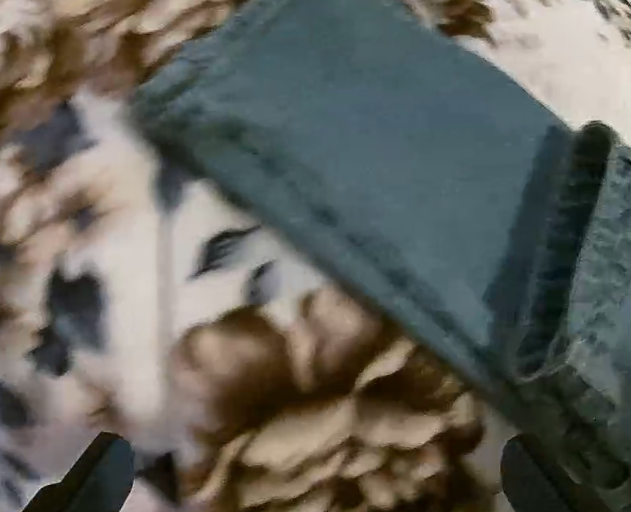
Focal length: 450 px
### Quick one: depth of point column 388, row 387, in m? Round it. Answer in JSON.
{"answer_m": 0.19}

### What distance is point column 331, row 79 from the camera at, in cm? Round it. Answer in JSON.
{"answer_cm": 22}

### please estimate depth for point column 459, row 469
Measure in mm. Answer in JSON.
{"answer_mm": 196}

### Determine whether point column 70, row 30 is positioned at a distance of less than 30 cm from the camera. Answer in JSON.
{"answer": true}

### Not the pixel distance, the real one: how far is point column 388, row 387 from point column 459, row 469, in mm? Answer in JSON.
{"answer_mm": 59}

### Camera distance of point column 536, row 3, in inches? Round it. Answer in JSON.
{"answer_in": 12}

